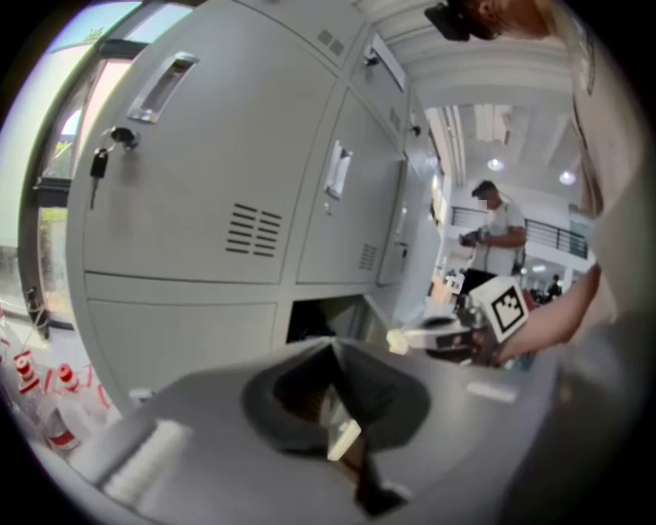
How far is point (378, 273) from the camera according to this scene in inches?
18.27

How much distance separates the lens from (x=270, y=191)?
190 millimetres

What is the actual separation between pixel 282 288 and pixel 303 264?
0.180 ft

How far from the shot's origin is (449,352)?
17.4 centimetres

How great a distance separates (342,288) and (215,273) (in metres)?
0.259

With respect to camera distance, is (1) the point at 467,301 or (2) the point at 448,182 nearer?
(1) the point at 467,301

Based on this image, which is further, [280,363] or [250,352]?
[250,352]

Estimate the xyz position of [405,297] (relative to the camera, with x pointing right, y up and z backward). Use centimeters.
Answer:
(37.7, -17.2, -70.8)

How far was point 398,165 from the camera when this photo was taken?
1.367ft

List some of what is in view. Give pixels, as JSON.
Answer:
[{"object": "person", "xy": [493, 232]}]

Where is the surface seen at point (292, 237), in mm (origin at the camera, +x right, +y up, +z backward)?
(-57, 40, -233)

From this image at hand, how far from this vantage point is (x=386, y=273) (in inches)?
18.97

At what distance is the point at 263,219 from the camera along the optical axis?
0.640ft

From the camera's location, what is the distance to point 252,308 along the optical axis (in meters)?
0.210

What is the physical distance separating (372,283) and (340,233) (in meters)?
0.220

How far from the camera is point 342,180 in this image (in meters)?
0.276

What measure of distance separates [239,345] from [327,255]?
218 millimetres
